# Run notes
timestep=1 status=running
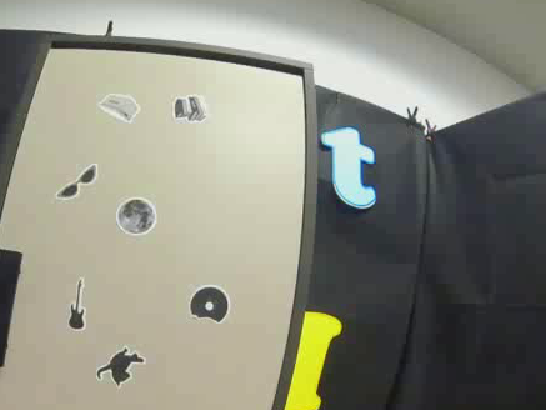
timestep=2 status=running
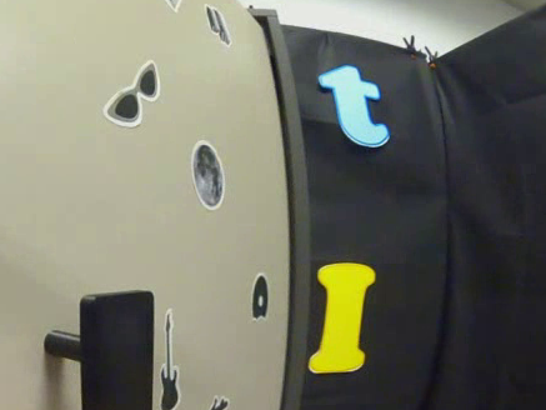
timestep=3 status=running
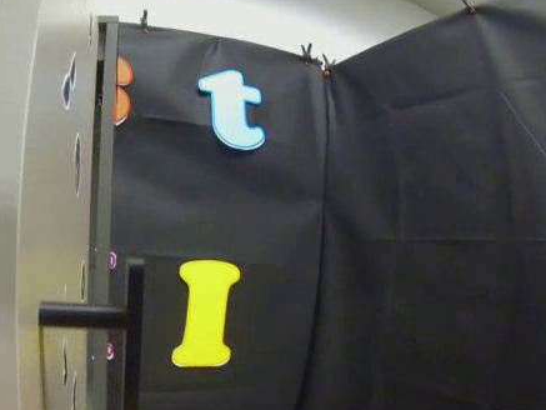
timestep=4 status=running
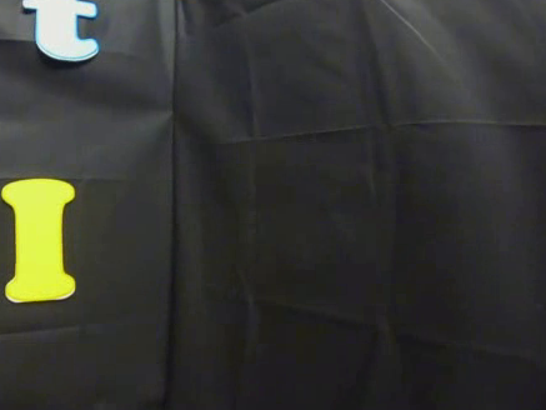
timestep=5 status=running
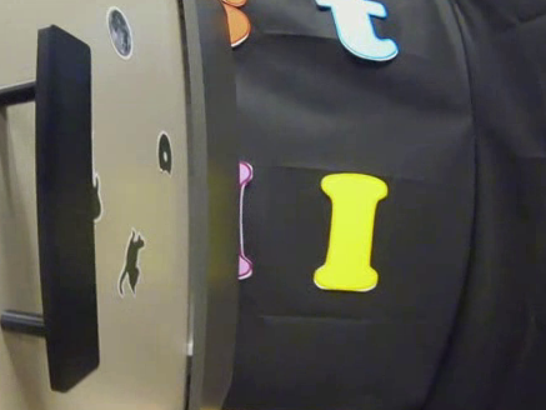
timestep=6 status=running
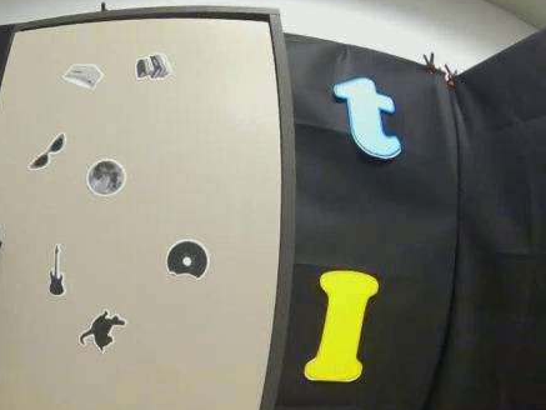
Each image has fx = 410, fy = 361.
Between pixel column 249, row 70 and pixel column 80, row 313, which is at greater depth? My answer is pixel column 249, row 70.
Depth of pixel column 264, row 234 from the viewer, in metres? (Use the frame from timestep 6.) 0.40 m, roughly.
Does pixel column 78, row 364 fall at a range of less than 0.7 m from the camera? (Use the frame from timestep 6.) yep
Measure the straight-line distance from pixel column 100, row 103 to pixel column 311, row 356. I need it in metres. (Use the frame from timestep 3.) It's about 0.91 m.
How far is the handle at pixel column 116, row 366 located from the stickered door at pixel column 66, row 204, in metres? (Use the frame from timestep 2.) roughly 0.07 m
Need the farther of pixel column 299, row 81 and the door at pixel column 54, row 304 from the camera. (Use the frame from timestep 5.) Pixel column 299, row 81, it's more distant.
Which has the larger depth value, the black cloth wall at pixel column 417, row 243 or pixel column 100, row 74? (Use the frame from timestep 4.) Pixel column 100, row 74 is deeper.
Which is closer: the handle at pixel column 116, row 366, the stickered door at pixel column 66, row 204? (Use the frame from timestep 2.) Looks like the handle.
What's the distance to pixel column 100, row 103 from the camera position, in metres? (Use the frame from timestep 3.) I'd estimate 0.41 m.
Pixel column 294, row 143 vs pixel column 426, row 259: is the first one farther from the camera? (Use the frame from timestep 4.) yep
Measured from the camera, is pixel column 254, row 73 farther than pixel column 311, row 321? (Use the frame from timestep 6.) nope
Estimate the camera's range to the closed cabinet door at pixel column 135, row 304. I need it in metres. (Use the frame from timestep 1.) Roughly 0.40 m.
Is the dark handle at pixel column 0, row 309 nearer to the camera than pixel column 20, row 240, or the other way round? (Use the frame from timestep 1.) It's the dark handle at pixel column 0, row 309.
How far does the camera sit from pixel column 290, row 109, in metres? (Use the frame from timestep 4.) It's about 0.74 m away.
